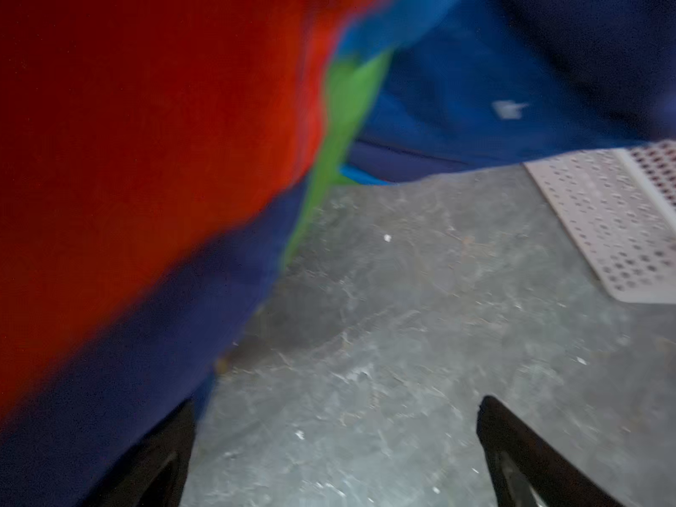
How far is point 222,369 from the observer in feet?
0.709

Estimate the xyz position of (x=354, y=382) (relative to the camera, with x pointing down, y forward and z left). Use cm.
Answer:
(9.9, 23.5, -1.3)

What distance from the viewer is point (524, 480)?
75mm

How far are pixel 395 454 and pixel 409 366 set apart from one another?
6.3 centimetres

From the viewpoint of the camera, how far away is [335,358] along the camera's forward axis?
0.783 ft

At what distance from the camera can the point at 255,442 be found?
0.204m

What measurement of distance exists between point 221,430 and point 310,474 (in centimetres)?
7.0

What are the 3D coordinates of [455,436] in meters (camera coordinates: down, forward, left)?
(0.142, 0.238, -0.098)

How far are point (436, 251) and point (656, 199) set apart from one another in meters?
0.191

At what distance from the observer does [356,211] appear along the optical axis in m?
0.299

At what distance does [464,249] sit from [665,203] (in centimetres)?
16.6

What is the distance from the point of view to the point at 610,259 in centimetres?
32.4

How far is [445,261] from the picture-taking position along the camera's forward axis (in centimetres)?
30.2

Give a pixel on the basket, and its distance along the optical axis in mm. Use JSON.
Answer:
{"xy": [618, 219], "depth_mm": 313}

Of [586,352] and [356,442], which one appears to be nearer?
[356,442]

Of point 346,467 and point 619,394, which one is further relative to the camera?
point 619,394

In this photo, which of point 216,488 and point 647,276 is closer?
point 216,488

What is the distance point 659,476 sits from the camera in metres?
0.268
